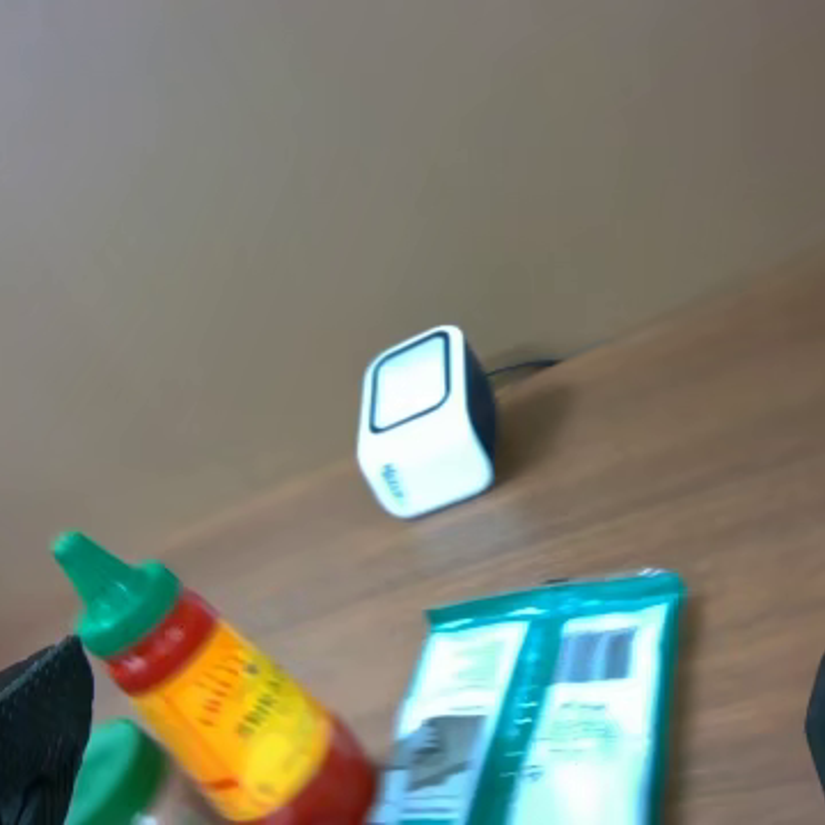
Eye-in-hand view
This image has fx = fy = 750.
Relative to my fingers, the pale green packet is on my right.
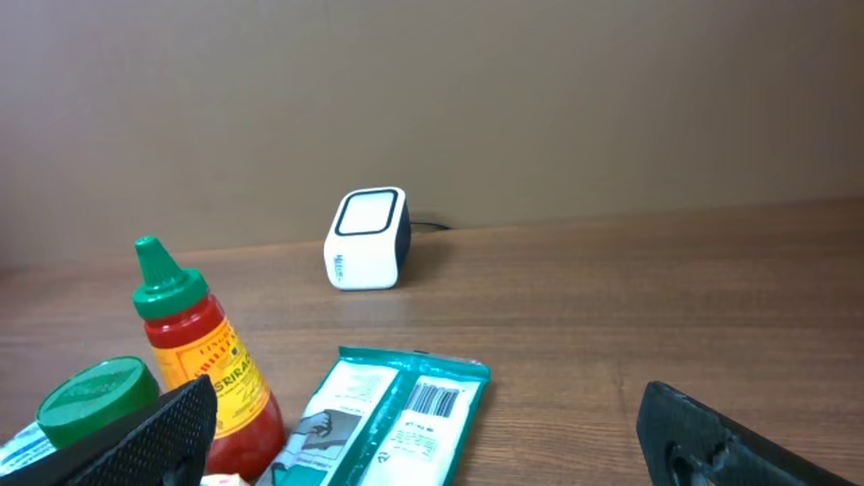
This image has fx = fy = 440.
Relative to my fingers, the pale green packet is on my left.
